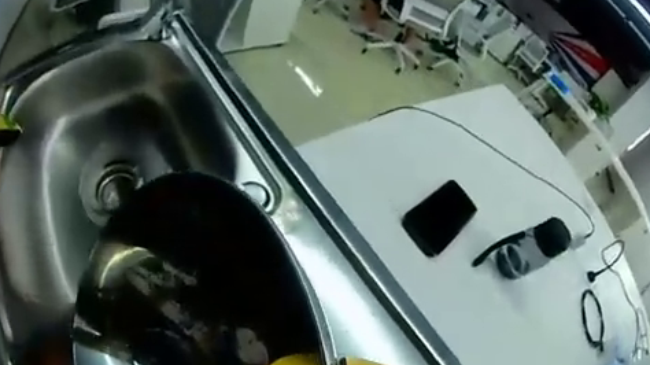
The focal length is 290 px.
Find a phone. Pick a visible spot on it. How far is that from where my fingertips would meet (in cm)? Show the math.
Where the fingertips would meet: at (366, 330), depth ~ 12.8 cm
Phone: at (435, 221), depth ~ 42.8 cm
Ahead = object depth - fingertip depth = 42.8 - 12.8 = 30.0 cm
Right of the fingertips ~ 13.0 cm
Down from the fingertips ~ -4.0 cm
Straight-line distance = sqrt(ahead**2 + right**2 + down**2) = sqrt(30.0**2 + 13.0**2 + (-4.0)**2) = 32.9 cm
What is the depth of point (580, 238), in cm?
58.5
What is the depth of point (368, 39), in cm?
241.1
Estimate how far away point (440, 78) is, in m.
2.545
